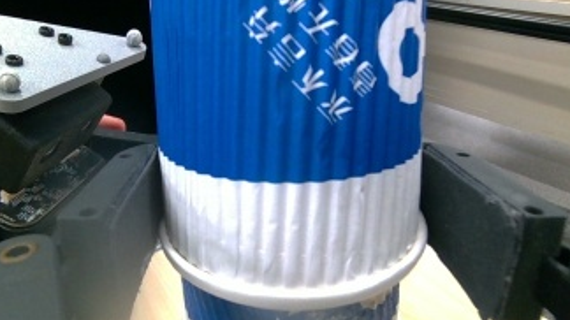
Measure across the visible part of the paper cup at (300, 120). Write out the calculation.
Actual size ≈ 5.2 cm
Edges: (159, 120), (419, 120)
Size in the image = 419 - 159 = 260 px
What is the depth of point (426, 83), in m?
1.674
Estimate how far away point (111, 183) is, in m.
0.074
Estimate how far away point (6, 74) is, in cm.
9.6
